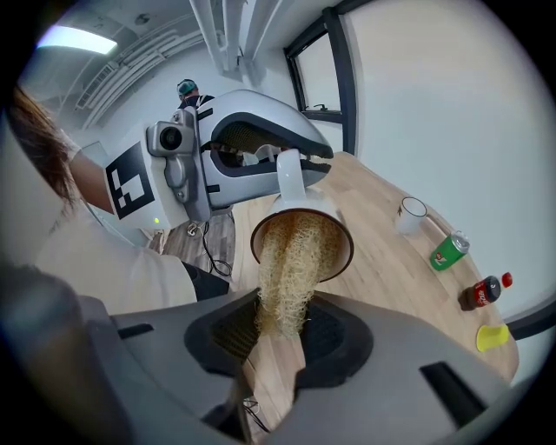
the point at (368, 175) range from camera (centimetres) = 52.6
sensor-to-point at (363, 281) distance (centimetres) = 28.1
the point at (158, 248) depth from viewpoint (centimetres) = 204.3
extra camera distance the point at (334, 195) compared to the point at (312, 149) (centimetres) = 39.8
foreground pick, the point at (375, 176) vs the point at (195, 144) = point at (195, 144)
